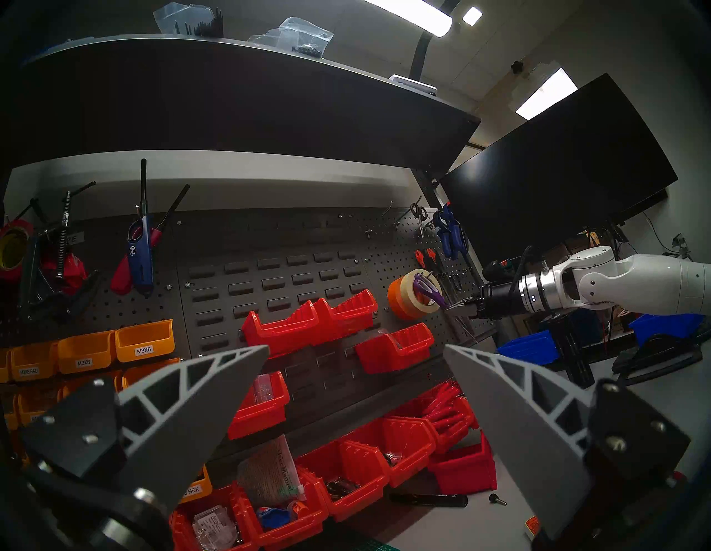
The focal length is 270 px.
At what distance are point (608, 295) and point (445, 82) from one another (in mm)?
2536

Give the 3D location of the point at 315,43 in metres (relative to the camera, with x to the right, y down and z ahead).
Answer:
(-0.086, -0.509, 0.518)

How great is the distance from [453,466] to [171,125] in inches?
35.66

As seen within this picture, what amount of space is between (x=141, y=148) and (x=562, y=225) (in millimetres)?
1105

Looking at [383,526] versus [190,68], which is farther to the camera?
[190,68]

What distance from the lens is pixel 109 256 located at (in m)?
0.473

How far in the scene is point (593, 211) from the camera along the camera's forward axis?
61.7cm

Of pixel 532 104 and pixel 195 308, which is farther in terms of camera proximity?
pixel 532 104

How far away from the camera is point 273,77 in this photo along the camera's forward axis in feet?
1.767

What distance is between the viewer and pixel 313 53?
1.759 feet

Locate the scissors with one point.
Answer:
(427, 287)

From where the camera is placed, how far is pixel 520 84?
0.990 meters

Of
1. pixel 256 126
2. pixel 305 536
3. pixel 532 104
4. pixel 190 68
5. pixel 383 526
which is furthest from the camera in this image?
pixel 532 104

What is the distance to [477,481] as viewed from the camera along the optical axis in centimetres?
40.6

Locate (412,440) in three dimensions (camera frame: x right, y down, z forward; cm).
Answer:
(10.5, 29.9, 46.7)

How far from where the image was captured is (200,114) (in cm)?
55.5

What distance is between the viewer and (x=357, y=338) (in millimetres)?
663

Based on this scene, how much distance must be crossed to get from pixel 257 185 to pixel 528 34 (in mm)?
2710
